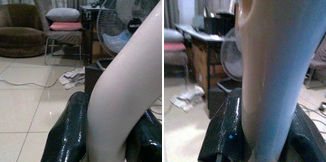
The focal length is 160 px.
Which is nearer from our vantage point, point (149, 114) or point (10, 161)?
point (149, 114)

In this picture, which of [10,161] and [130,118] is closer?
[130,118]

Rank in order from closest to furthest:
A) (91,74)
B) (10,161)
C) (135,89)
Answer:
(135,89) → (10,161) → (91,74)

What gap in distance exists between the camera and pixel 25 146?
864mm

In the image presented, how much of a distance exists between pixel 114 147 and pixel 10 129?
1.027 m

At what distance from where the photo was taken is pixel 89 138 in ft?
0.233

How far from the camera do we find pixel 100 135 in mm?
67

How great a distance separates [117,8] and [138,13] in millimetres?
134

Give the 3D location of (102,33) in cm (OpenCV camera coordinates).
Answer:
(13.5, -29.4, 97.3)

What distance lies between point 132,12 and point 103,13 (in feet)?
0.574

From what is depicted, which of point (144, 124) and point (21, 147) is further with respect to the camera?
point (21, 147)

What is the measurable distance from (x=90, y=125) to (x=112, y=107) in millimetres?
14

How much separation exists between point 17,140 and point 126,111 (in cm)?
96.9

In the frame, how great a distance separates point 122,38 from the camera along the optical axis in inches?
38.02

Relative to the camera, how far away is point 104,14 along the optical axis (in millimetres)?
927

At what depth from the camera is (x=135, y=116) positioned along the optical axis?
2.43 inches

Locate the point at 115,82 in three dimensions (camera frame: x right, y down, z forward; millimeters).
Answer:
(13, 1, 61)

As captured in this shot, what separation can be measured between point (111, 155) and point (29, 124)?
3.318 feet

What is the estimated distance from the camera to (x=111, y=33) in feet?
3.180

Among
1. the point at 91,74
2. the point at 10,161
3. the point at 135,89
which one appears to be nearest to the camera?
the point at 135,89

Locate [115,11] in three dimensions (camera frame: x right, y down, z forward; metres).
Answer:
(0.202, -0.404, 0.920)

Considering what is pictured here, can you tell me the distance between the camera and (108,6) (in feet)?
2.973

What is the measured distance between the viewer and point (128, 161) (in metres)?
0.069
